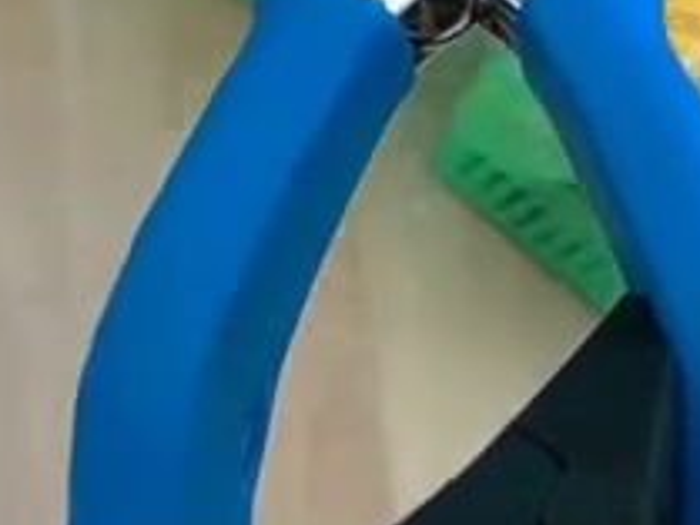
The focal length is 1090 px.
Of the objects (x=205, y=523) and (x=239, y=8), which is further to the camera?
(x=239, y=8)

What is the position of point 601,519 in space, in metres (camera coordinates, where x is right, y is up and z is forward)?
(0.014, -0.015, 0.062)

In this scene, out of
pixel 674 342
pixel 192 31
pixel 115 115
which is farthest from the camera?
pixel 192 31

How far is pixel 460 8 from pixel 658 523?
2.24 inches

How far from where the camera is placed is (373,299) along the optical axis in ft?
0.883

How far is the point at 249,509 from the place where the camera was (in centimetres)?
10.5

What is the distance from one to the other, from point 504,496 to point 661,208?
0.036 meters

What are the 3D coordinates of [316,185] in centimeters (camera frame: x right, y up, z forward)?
(-0.3, 0.7, 10.2)

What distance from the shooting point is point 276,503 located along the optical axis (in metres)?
0.233

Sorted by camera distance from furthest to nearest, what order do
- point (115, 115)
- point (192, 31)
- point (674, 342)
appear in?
point (192, 31)
point (115, 115)
point (674, 342)

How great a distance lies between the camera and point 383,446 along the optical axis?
0.250 meters

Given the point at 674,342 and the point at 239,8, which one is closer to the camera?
the point at 674,342

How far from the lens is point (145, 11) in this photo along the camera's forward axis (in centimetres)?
27.9

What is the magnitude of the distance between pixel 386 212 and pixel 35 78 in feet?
0.282

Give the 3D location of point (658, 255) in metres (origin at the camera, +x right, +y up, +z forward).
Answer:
(0.027, 0.000, 0.092)

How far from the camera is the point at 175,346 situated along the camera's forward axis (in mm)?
98

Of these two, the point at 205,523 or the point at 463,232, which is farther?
the point at 463,232

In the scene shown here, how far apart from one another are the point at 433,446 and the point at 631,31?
0.171 meters

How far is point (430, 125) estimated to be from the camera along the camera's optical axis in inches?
12.09

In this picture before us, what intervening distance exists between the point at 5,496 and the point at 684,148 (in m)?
0.156

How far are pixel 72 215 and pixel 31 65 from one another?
3.8cm

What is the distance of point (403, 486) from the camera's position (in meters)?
0.248

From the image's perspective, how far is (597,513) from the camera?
63 mm
